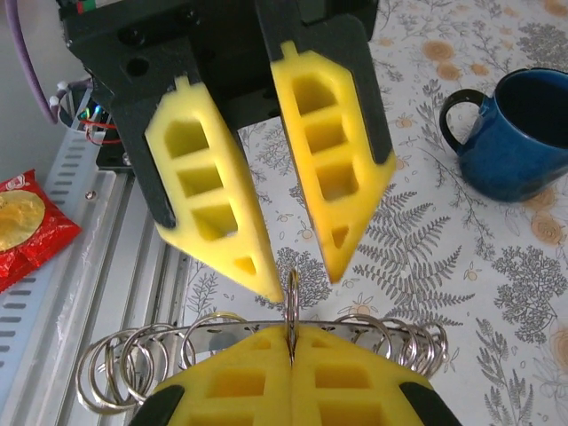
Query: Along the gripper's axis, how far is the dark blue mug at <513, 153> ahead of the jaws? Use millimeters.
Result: 195 millimeters ahead.
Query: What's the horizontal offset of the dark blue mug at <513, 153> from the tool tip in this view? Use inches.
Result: It comes to 7.1 inches to the right.
